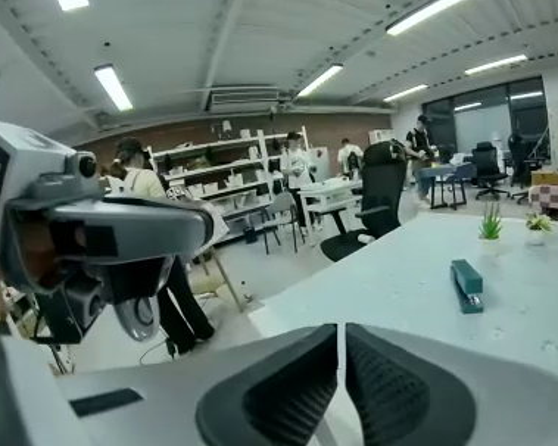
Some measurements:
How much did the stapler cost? Can't tell from the photo.
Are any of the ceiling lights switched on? Yes, several are.
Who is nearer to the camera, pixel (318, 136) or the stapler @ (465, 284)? the stapler @ (465, 284)
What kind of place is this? An office or workshop-like room.
